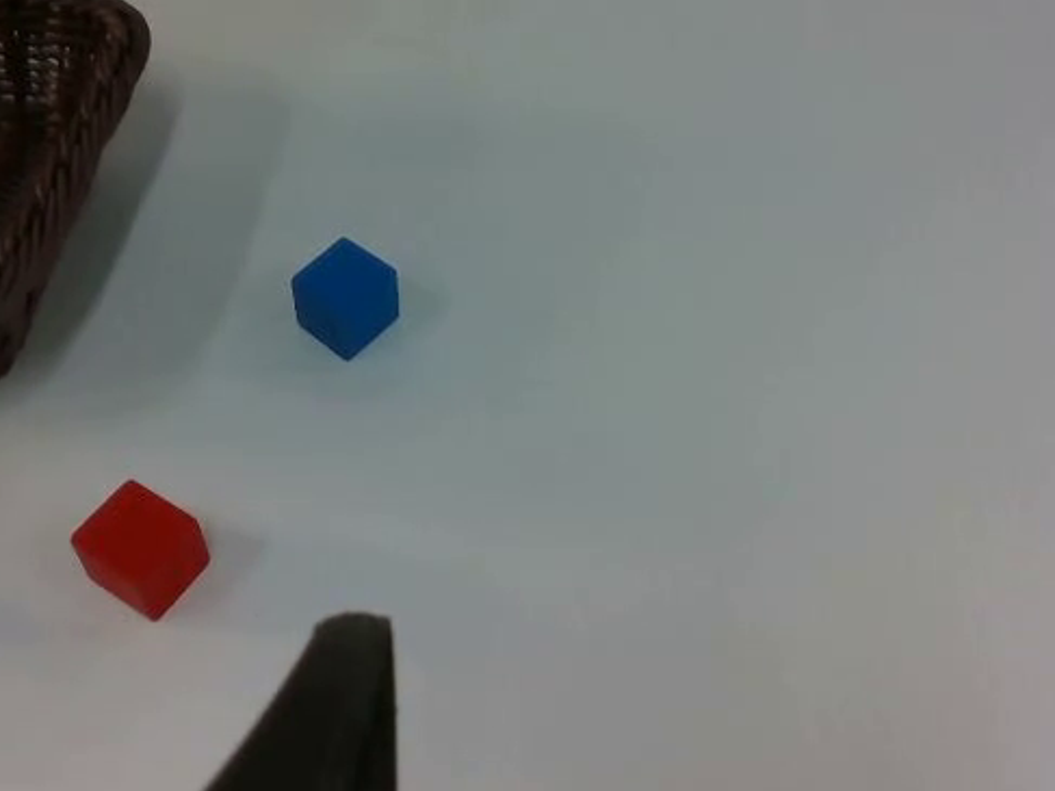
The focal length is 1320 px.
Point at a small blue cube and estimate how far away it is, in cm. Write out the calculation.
Location: (345, 300)
Edges: (309, 260), (383, 333)
Size in pixels = sqrt((383 - 309)**2 + (333 - 260)**2) = 104 px
Actual size ~ 4.0 cm
Depth = focal length * actual size / size in pixels = 1320 * 4.0 / 104 = 50.8 cm
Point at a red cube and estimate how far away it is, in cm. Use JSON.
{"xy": [141, 549], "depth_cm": 42.3}
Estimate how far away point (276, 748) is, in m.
0.091
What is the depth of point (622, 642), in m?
0.428
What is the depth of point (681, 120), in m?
0.594
